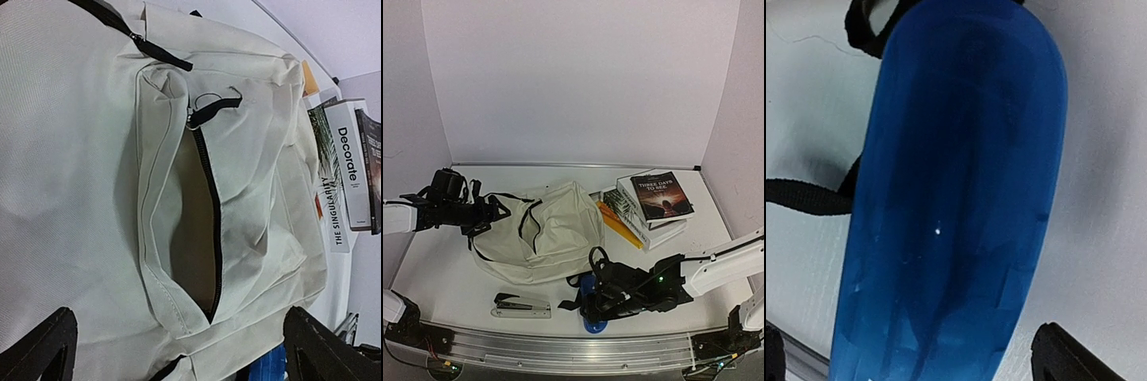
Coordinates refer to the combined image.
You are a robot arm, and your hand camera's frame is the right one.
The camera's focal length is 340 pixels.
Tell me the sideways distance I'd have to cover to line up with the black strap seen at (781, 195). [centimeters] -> left: 5.4 centimeters
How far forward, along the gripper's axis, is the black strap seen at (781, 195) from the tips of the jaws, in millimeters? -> 49 millimeters
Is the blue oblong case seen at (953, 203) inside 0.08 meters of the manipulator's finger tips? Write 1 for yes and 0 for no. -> 1
